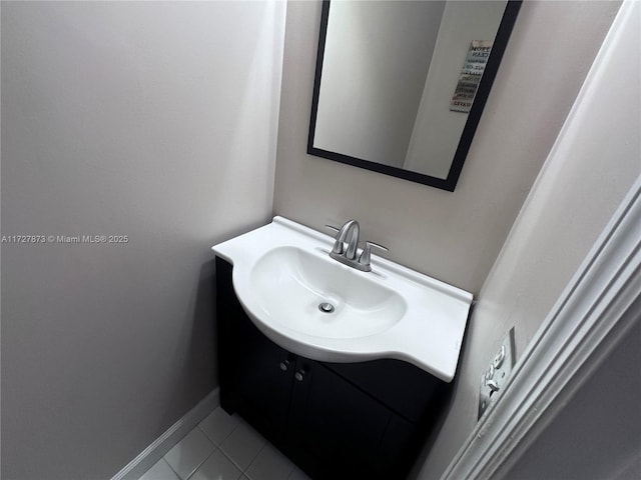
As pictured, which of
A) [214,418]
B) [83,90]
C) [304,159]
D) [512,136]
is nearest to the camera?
[83,90]

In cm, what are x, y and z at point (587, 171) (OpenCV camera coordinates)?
(36, -9, 39)

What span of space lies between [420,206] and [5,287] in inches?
40.4

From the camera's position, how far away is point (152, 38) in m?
0.64

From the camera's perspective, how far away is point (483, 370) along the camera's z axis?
1.71ft

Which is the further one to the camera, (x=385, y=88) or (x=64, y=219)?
(x=385, y=88)

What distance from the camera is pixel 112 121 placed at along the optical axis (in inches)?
25.1

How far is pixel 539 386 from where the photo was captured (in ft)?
0.90

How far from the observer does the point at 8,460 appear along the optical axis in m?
0.71

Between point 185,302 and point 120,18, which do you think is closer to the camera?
point 120,18

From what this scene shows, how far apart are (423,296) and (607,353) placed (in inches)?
26.9

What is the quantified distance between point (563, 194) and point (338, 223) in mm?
707

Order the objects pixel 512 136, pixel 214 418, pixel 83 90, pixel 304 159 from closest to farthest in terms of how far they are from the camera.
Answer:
1. pixel 83 90
2. pixel 512 136
3. pixel 304 159
4. pixel 214 418

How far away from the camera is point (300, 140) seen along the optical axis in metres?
1.06

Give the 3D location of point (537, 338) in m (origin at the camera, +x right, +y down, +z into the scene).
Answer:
(0.23, 0.10, 0.30)

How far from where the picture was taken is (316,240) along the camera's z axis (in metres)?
1.13

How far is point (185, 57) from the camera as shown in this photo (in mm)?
717

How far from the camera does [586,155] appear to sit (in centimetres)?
42

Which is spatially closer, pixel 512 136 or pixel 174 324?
pixel 512 136

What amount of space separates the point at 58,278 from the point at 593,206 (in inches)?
38.6

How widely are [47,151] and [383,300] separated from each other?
901 mm

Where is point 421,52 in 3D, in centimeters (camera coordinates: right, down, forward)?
(29, -54, 82)

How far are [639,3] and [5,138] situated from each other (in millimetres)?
1077
